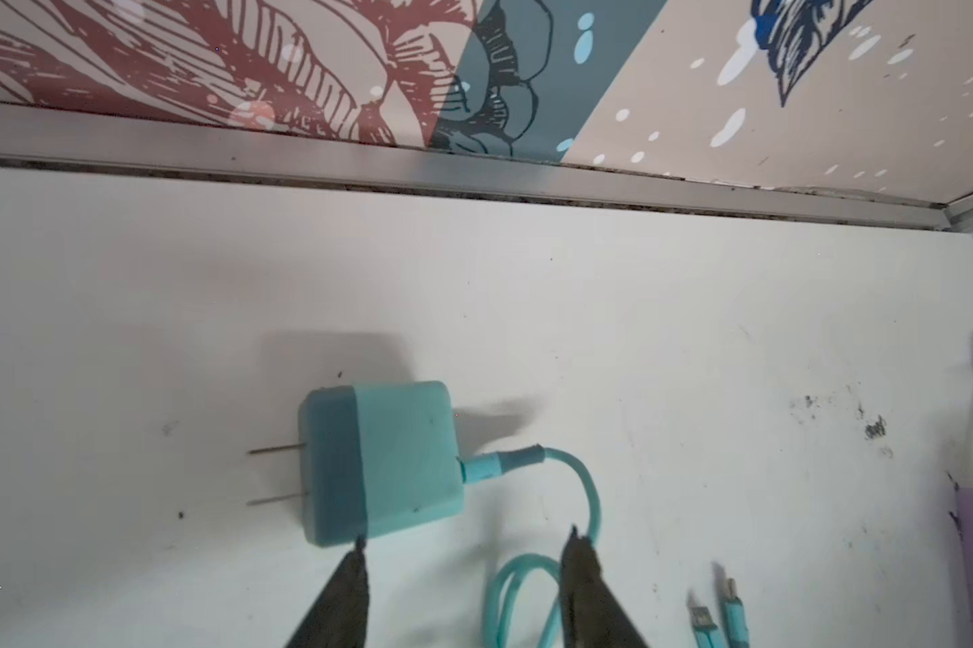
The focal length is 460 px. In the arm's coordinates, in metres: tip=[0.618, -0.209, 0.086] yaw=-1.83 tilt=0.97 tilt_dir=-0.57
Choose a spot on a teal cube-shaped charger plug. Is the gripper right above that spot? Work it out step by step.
Teal cube-shaped charger plug: pixel (381, 454)
Where the gripper would land: (375, 560)
Offset right in the image ≈ -0.007 m
Offset up in the image ≈ 0.027 m
Image right, in the arm's axes = (cos(yaw), sin(yaw)) = (cos(-1.83), sin(-1.83)) = (-0.256, -0.967)
Image up, in the arm's axes = (-sin(yaw), cos(yaw)) = (0.967, -0.256)
Move = offset right × image right + offset up × image up = -0.007 × (-0.256, -0.967) + 0.027 × (0.967, -0.256) = (0.028, 0.000) m
New position = tip + move = (0.618, -0.209) + (0.028, 0.000) = (0.646, -0.209) m
Length of the move = √(0.028² + 0.000²) = 0.028 m
Lined up (within 0.02 m)? 0.028 ≥ 0.02, so no
